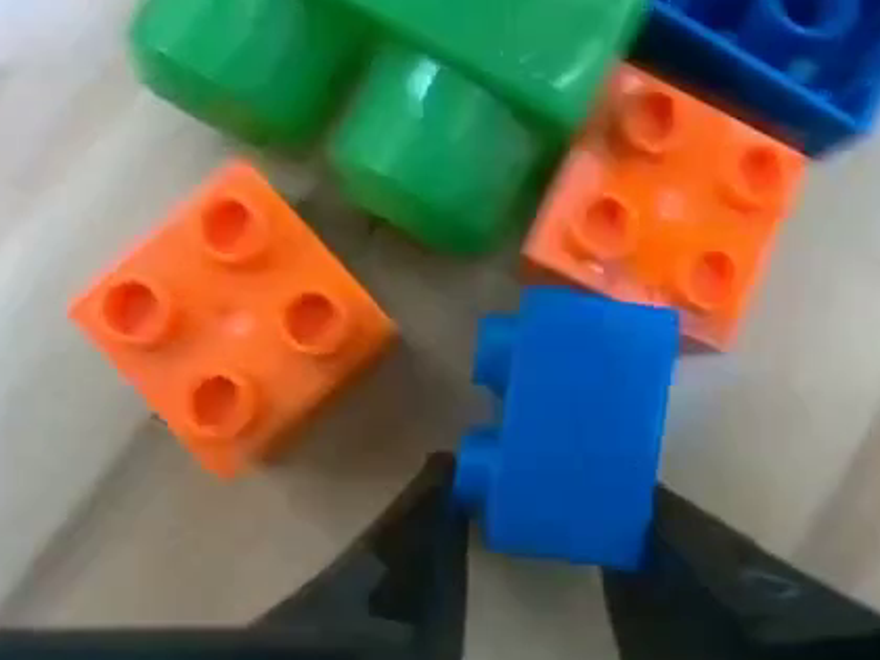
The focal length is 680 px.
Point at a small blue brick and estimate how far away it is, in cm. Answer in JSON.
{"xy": [573, 422], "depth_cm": 7.7}
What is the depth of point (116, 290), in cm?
8.5
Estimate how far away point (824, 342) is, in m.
0.115
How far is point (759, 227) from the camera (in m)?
0.088
